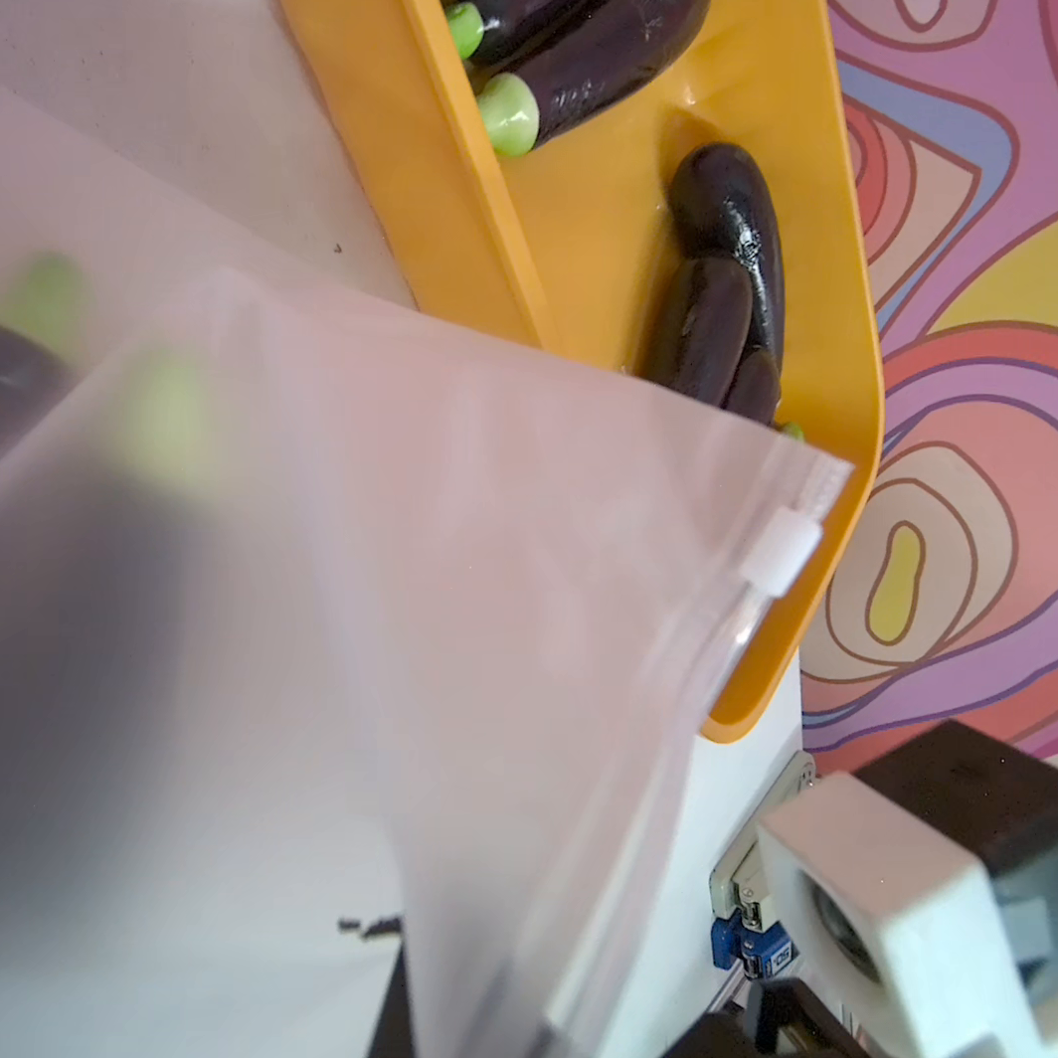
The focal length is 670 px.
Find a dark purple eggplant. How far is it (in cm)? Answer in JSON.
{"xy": [629, 31], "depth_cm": 26.0}
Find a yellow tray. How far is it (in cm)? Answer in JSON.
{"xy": [749, 88], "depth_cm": 32.3}
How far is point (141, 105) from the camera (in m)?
0.180
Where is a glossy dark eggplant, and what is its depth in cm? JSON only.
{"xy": [695, 349], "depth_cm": 31.4}
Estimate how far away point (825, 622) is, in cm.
56.0
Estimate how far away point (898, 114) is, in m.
0.443
